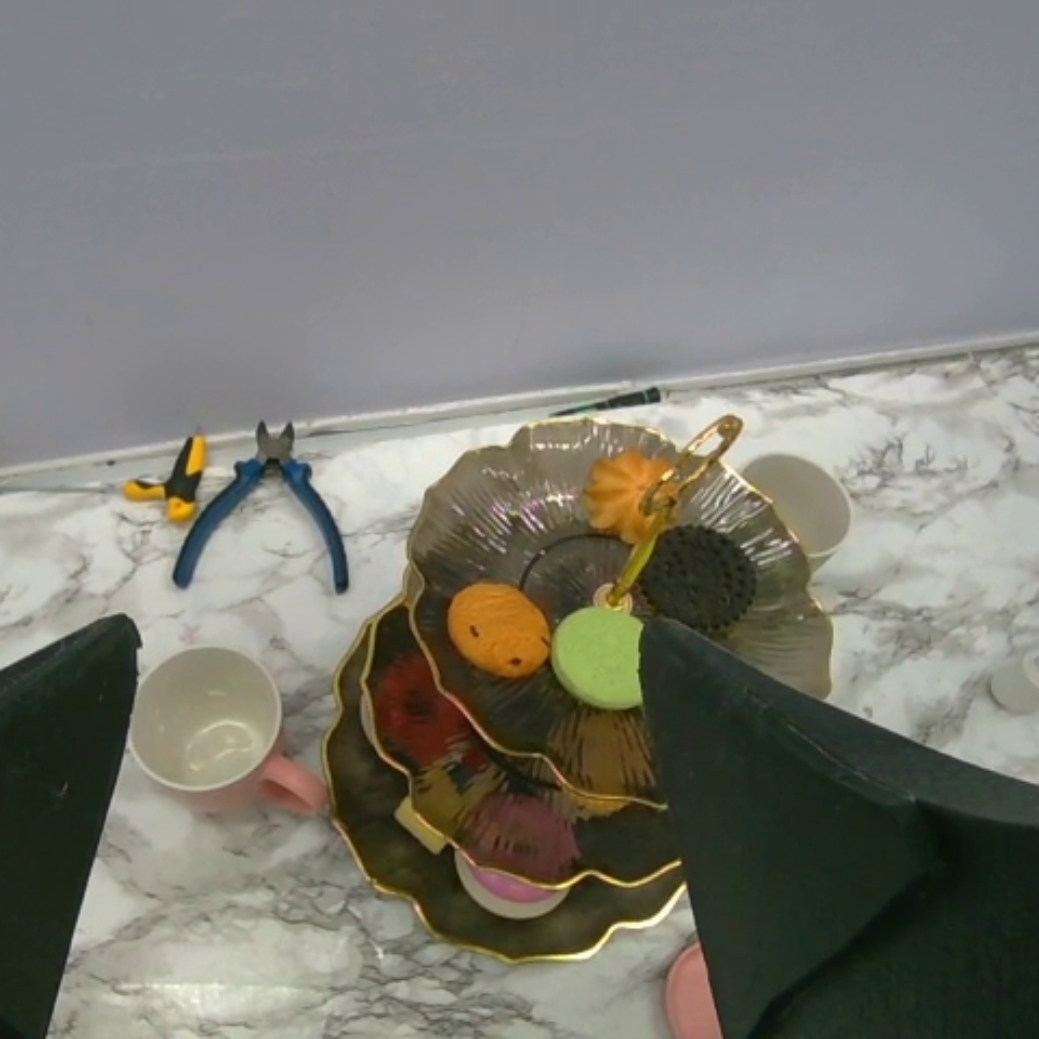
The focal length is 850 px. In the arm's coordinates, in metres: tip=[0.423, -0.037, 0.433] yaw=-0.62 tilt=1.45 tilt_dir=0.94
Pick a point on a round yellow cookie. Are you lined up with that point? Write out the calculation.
Round yellow cookie: at (496, 628)
Where the gripper would land if lowered vertically: (354, 946)
Error right in the picture ≈ 0.048 m
Error up in the picture ≈ 0.082 m
Picture right, in the arm's axes = (cos(yaw), sin(yaw)) = (cos(-0.62), sin(-0.62)) = (0.814, -0.581)
Picture up, in the arm's axes = (-sin(yaw), cos(yaw)) = (0.581, 0.814)
Move = error right * picture right + error up * picture up = 0.048 * (0.814, -0.581) + 0.082 * (0.581, 0.814) = (0.087, 0.039) m
Goal = tip + move = (0.423, -0.037) + (0.087, 0.039) = (0.510, 0.002) m
Length of the move = sqrt(0.087^2 + 0.039^2) = 0.095 m
Lined up (within 0.02 m)? 0.095 >= 0.02, so no
